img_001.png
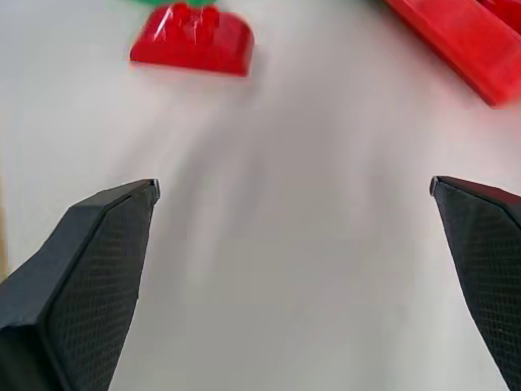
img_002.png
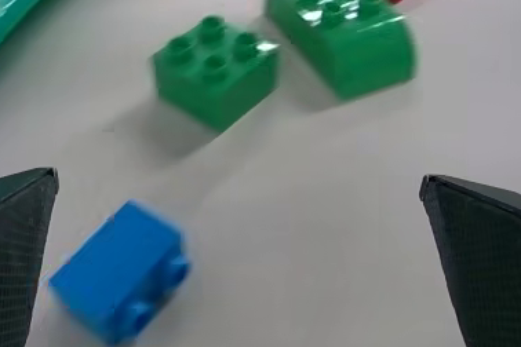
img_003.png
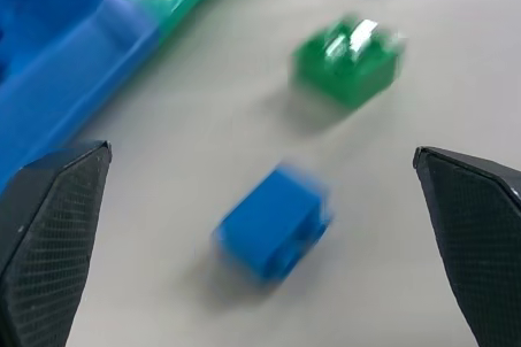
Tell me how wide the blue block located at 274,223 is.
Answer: 3.6 cm
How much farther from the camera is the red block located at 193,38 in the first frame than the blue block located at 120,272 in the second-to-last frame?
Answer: 7.0 cm
